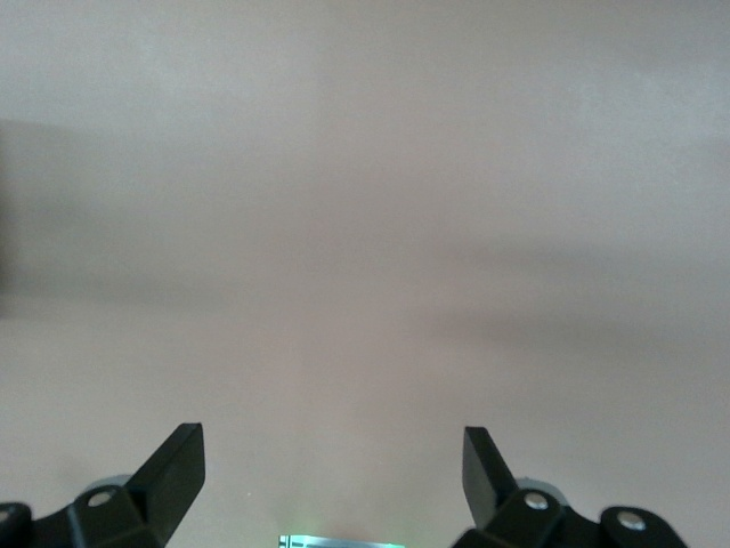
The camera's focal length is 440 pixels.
Give the depth of the point at 256,473 relative to the camera. In centimetres, please. No need to be exact. 64cm
The point at 463,506 closer than 100cm to the lens? yes
When you look at this picture and think about how far things are from the camera, which would you say is nearer, the point at 593,405 or the point at 112,147? the point at 112,147
